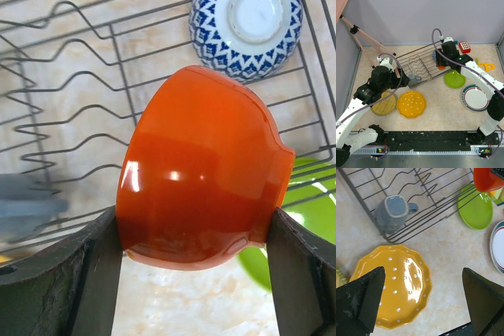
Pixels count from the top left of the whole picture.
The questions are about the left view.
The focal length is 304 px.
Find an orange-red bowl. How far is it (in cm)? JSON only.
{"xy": [202, 171], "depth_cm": 11.3}
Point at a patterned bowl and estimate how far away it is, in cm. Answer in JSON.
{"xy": [247, 28], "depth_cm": 26.5}
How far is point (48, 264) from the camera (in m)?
0.078
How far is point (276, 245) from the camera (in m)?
0.122
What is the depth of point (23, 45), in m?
0.357
